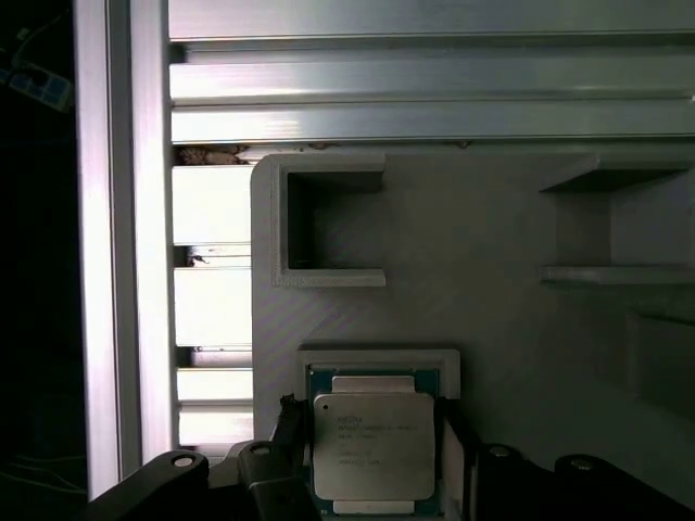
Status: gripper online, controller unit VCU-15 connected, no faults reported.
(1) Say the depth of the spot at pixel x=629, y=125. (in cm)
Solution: 16.4
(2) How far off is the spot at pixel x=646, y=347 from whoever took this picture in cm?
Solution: 15.2
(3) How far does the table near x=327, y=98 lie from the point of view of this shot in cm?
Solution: 16.7
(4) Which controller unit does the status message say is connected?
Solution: VCU-15
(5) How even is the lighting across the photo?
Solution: It is uneven, with bright glare on the metal at the left and much darker areas elsewhere.
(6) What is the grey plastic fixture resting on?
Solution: a ribbed metal surface
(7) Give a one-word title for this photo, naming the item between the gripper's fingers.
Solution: Processor
